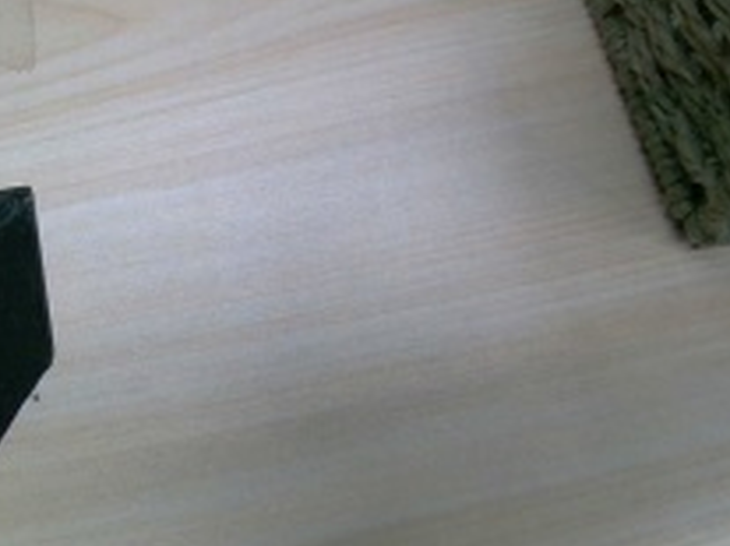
What's the range from the camera to point x=523, y=163? 17.5 centimeters.
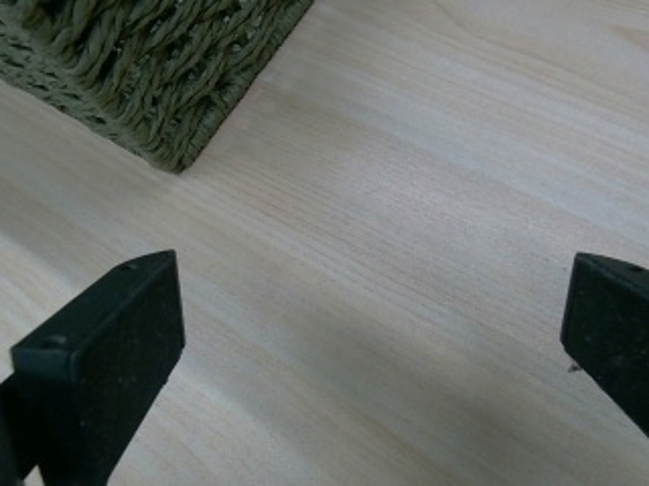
What's the range from the camera to point x=475, y=49? 15.3 centimeters.
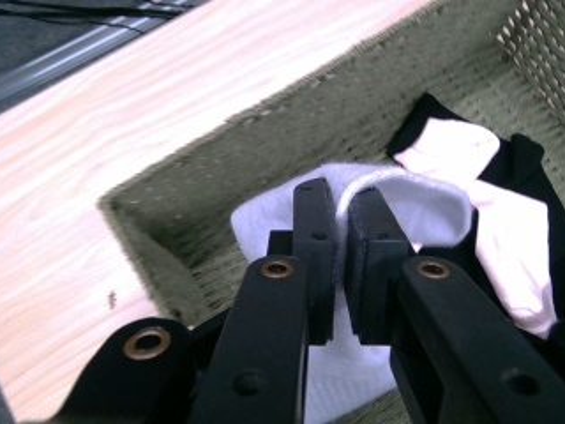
What's the range from the camera to point x=405, y=136? 34.7 centimeters.
